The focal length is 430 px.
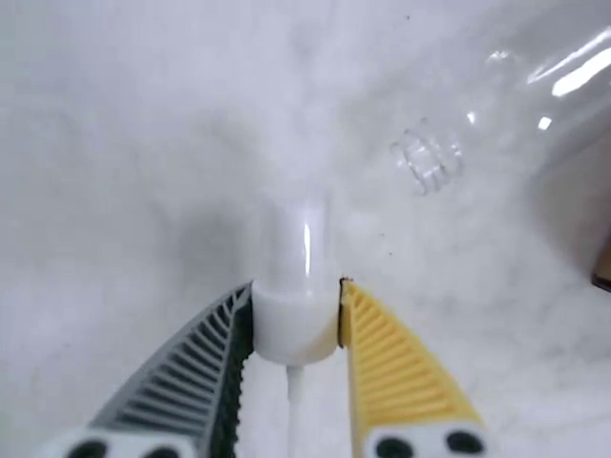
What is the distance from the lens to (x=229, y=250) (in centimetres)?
14.7

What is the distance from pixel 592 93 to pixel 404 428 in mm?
141

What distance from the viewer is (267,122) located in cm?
14.7

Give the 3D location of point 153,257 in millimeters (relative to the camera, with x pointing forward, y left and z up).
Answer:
(145, 52, -9)

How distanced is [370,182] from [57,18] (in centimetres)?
11.7

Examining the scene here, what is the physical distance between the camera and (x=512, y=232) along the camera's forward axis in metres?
0.155

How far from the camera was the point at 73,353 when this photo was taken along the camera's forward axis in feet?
0.474

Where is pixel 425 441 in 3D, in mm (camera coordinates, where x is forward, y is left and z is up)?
(74, -20, -36)

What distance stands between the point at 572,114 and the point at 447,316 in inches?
3.32

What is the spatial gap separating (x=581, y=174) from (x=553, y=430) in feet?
0.313

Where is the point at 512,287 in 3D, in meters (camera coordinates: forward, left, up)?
(0.156, -0.074, -0.021)

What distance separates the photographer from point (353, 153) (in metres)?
0.149

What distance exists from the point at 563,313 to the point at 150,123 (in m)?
0.161

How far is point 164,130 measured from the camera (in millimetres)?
144

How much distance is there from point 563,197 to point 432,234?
0.050m

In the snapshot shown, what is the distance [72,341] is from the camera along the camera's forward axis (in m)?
0.144

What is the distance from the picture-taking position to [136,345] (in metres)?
0.146

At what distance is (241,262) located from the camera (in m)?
0.148
